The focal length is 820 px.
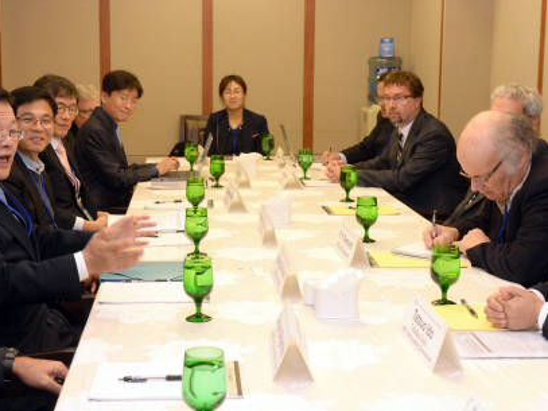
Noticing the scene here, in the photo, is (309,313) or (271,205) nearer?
(309,313)

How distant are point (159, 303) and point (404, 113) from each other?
3430 mm

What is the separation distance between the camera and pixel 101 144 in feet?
17.5

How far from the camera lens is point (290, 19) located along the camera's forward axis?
976cm

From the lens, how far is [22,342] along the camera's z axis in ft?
8.28

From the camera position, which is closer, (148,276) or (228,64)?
(148,276)

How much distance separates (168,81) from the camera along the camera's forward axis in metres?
9.66

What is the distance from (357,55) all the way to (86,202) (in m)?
5.91

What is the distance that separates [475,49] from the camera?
827 centimetres

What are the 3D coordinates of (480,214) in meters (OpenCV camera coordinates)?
(0.90, 0.04, 3.63)

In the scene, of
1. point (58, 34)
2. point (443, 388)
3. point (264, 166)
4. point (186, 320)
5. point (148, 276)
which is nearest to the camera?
point (443, 388)

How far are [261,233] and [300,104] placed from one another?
687 cm

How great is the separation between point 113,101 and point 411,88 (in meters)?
2.03

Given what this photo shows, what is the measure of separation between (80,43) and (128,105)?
4.12m

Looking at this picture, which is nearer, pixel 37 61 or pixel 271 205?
pixel 271 205

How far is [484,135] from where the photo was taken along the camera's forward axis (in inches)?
115

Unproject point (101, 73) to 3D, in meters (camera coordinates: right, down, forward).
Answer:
(-2.01, -1.54, 9.55)

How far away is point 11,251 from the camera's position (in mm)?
2539

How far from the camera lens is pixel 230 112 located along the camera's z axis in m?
7.04

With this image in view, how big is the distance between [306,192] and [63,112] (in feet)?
4.65

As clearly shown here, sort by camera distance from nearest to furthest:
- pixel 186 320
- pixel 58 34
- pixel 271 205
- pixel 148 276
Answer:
pixel 186 320, pixel 148 276, pixel 271 205, pixel 58 34

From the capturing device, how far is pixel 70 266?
7.57 ft

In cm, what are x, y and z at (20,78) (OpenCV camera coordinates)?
(-295, -147, 951)
